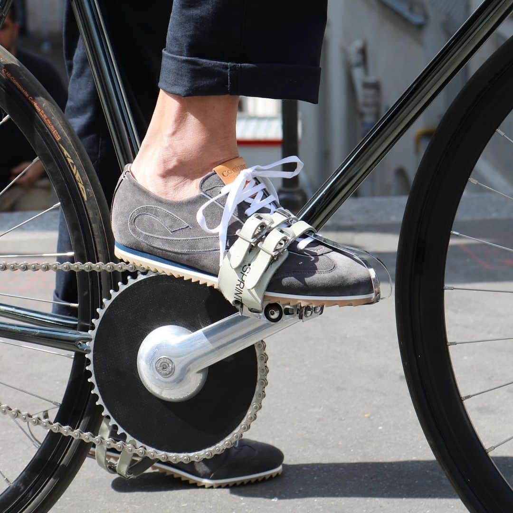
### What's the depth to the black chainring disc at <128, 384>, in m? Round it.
I'd say 1.35m.

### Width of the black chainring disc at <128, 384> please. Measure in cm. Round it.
Somewhere near 22cm.

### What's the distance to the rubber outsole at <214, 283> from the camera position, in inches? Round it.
The depth is 50in.

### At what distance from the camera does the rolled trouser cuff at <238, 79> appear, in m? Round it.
It's 1.22m away.

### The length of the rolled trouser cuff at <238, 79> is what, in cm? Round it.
About 17cm, I think.

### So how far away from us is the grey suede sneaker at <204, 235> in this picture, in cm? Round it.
Around 127cm.

